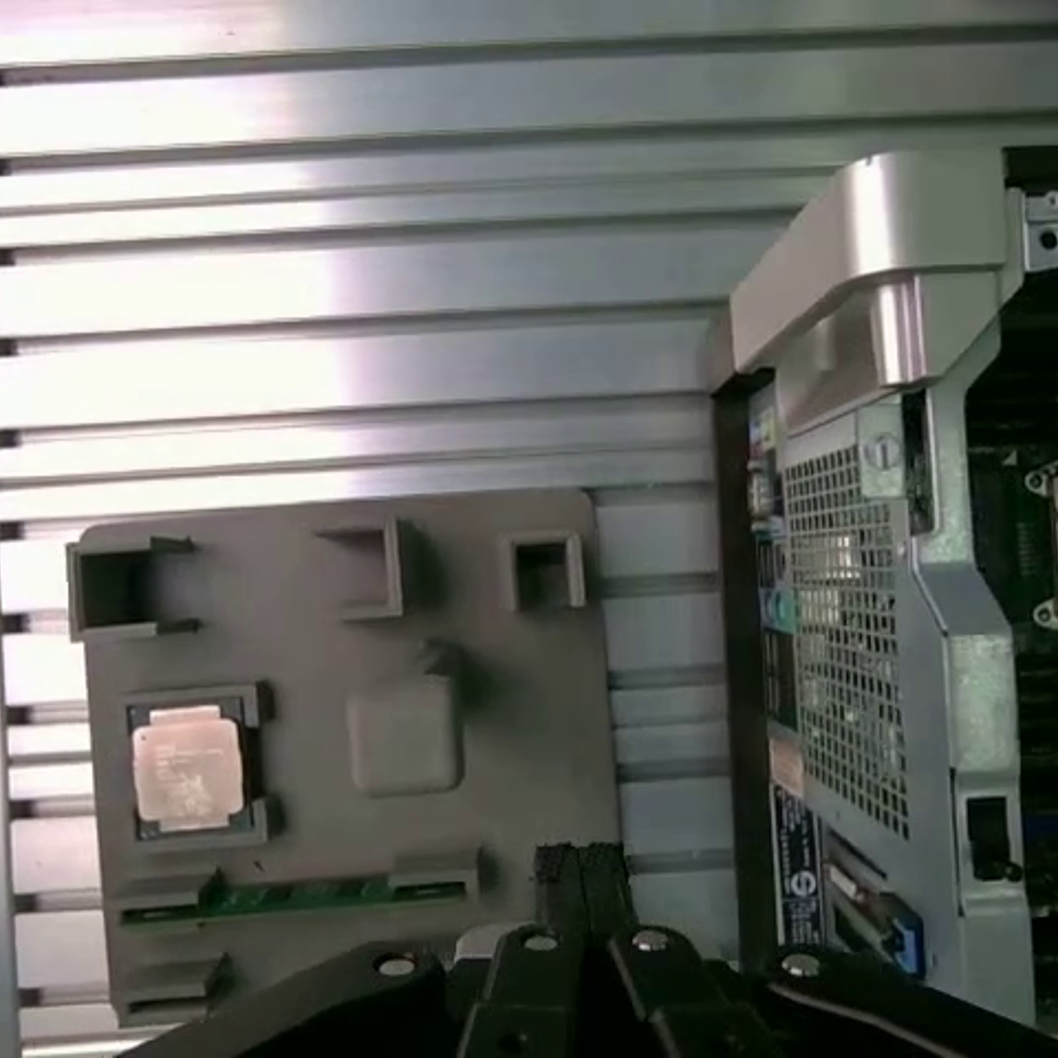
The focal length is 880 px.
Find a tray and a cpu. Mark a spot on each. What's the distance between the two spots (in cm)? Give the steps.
Tray: at (508, 682), depth ≈ 37.0 cm
Cpu: at (186, 770), depth ≈ 34.9 cm
Offset in the image plane ≈ 13.3 cm
Depth offset = 37.0 − 34.9 = 2.1 cm
Total distance = √(offset in the image plane² + depth offset²) = √(13.3² + 2.1²) = 13.5 cm
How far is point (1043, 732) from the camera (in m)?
0.357
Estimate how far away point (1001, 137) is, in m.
0.380
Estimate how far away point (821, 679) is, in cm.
29.4
